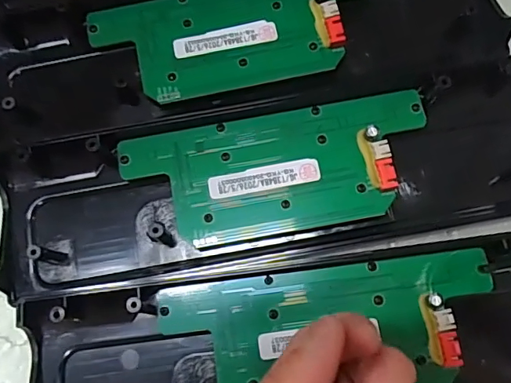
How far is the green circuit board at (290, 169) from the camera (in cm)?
21.6
